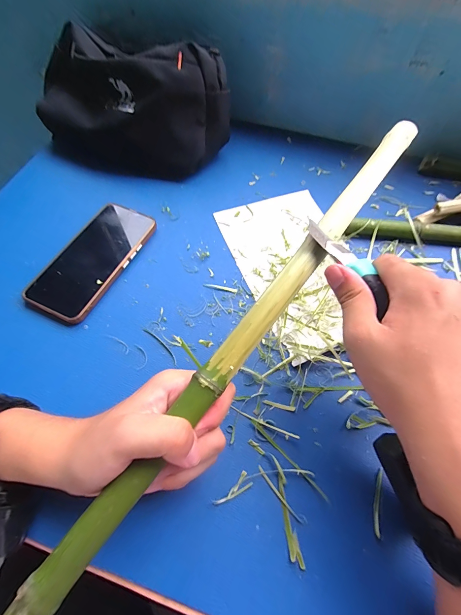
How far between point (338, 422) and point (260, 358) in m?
0.09

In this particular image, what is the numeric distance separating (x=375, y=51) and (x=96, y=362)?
514 millimetres

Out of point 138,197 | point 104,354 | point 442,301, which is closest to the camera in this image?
point 442,301

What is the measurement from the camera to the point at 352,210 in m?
0.26

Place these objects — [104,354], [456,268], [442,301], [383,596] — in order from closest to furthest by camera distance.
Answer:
[442,301] → [383,596] → [104,354] → [456,268]

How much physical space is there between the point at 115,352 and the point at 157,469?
145mm

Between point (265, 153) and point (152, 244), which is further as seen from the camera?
point (265, 153)

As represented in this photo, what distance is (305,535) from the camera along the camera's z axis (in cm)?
23.5

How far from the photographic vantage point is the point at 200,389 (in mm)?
203

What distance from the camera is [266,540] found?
23.2 cm

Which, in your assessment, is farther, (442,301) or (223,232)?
(223,232)

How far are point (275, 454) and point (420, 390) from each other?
13.7cm

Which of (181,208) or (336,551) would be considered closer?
(336,551)

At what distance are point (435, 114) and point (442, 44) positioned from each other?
82 mm

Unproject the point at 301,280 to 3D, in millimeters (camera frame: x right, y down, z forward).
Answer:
(55, -21, 234)

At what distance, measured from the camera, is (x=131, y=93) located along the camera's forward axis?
39.2 cm

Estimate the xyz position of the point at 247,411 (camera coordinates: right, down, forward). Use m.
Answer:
(0.016, 0.096, 0.279)

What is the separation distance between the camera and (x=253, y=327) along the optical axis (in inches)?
8.61

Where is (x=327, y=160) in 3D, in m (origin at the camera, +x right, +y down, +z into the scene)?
(0.150, -0.228, 0.469)

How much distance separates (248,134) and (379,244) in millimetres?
276

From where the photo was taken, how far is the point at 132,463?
18.9cm

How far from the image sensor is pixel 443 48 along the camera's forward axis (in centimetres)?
37.5

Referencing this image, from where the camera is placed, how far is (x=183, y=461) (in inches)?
7.31
